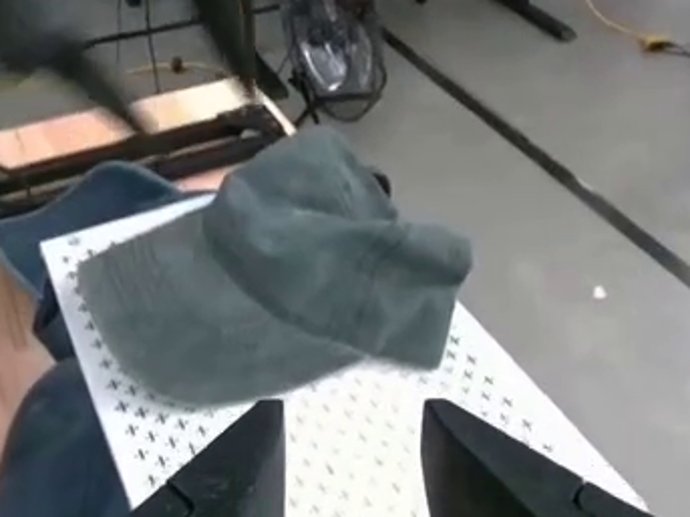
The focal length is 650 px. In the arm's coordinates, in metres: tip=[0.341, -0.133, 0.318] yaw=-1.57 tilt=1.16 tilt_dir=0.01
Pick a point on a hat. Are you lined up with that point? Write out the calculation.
Hat: at (284, 284)
Spot straight below the gripper: below the image
Offset right in the image ≈ -0.022 m
Offset up in the image ≈ 0.197 m
Image right, in the arm's axes = (cos(yaw), sin(yaw)) = (cos(-1.57), sin(-1.57)) = (0.001, -1.000)
Image up, in the arm's axes = (-sin(yaw), cos(yaw)) = (1.000, 0.001)
Move = offset right * image right + offset up * image up = -0.022 * (0.001, -1.000) + 0.197 * (1.000, 0.001) = (0.197, 0.022) m
New position = tip + move = (0.341, -0.133) + (0.197, 0.022) = (0.538, -0.111) m
Length of the move = sqrt(0.197^2 + 0.022^2) = 0.198 m
Lined up (within 0.02 m)? 0.198 >= 0.02, so no
